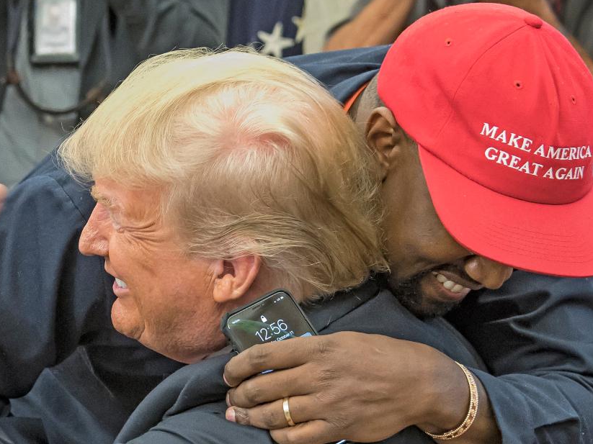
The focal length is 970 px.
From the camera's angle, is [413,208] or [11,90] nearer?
[413,208]

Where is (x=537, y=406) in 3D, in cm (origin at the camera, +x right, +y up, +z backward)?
(39, -30, -160)

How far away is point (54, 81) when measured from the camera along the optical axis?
3.04 metres

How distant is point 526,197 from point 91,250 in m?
0.69

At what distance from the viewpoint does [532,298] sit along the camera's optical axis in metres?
1.83

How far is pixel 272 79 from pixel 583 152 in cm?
50

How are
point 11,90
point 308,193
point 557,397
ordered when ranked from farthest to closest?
point 11,90
point 557,397
point 308,193

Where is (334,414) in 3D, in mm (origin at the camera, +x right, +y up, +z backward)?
(52, -263, -1324)

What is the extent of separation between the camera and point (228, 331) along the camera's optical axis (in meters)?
1.35

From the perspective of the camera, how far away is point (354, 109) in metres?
1.74

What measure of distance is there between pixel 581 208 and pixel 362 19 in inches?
60.7

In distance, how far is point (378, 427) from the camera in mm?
1362

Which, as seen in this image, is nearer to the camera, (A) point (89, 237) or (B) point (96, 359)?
(A) point (89, 237)

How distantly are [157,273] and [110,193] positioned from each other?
147 millimetres

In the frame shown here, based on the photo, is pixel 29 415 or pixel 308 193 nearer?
pixel 308 193

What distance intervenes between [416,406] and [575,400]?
42 centimetres

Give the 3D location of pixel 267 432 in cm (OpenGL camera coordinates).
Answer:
(-4, -29, -132)

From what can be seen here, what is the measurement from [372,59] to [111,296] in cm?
75

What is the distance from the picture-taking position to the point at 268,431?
132 cm

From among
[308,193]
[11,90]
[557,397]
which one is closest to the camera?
[308,193]

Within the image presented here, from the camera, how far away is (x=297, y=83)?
4.82 feet

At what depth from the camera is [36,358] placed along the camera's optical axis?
1.63 m

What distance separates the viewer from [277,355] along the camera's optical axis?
131 cm
